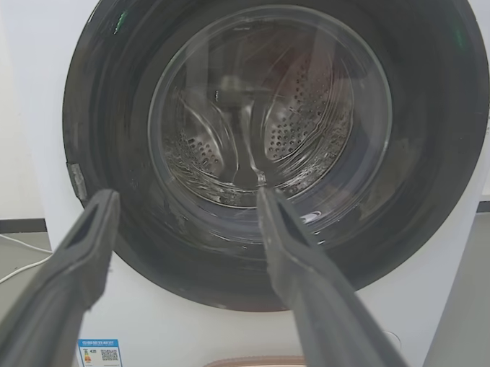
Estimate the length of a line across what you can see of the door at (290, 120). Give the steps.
True size ≈ 49.0 cm
Opposite edges: (62, 120), (487, 120)
Apparent size = 487 - 62 = 425 px
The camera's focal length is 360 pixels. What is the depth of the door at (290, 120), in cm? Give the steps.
Depth = focal length × true size / apparent size = 360 × 49.0 / 425 = 41.5 cm
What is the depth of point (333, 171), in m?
0.52
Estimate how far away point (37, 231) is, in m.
1.19
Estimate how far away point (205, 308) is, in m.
0.56
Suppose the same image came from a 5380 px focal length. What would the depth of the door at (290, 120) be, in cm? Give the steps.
Depth = focal length × true size / apparent size = 5380 × 49.0 / 425 = 620.3 cm
